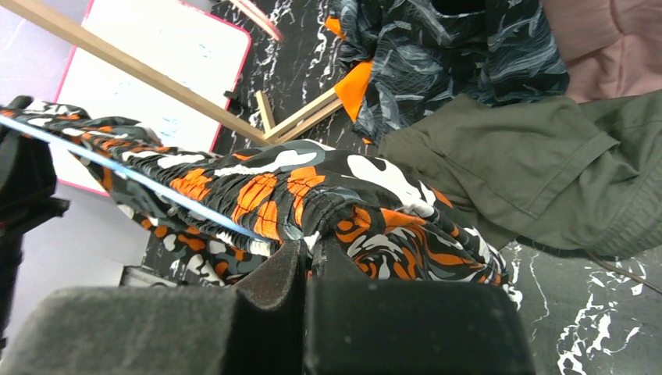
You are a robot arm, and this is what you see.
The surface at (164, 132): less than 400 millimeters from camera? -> no
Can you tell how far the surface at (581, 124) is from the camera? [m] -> ~0.338 meters
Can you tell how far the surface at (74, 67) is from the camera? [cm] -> ~64.1 centimeters
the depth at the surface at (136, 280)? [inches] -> ~31.2 inches
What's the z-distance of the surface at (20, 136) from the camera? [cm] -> ~27.7 centimeters
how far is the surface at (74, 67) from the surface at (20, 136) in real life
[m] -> ~0.473 meters
